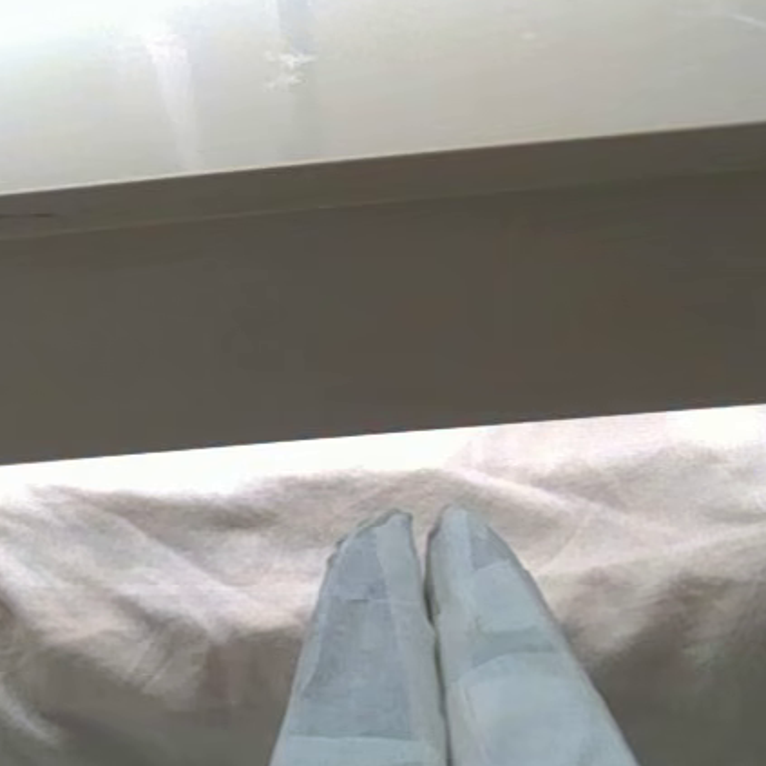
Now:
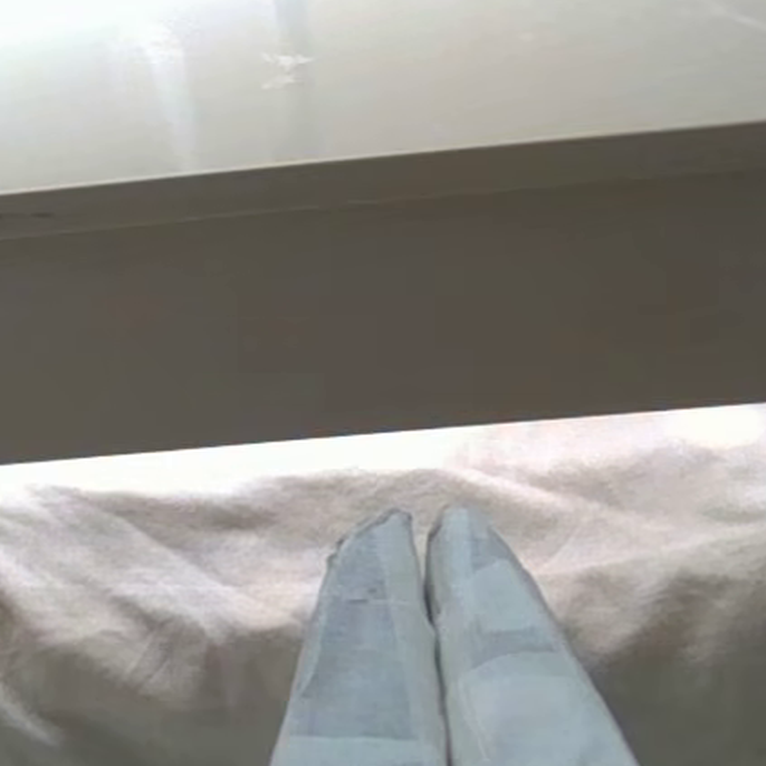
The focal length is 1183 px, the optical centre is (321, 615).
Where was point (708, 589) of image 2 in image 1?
[711, 590]
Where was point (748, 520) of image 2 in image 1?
[751, 521]
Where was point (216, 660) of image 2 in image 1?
[218, 659]
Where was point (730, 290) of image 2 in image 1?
[734, 291]
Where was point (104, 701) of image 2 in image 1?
[105, 701]
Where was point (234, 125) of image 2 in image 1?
[237, 125]
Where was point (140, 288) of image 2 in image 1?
[142, 289]
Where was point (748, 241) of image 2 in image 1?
[752, 242]
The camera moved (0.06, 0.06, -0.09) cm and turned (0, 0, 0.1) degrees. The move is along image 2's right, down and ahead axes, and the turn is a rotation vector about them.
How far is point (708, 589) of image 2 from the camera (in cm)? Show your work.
Same point in image 1: (711, 590)
Lens distortion: small
Corrected for the turn = (711, 590) rotated by (0, 0, -0.1) degrees = (711, 589)
Disparity in x = 711 - 708 = 3 px, too small to triangulate
Depth ≈ 64.3 cm
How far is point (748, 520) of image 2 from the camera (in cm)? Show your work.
Same point in image 1: (751, 521)
Lens distortion: small
Corrected for the turn = (751, 521) rotated by (0, 0, -0.1) degrees = (751, 520)
Disparity in x = 751 - 748 = 3 px, too small to triangulate
Depth ≈ 65.0 cm
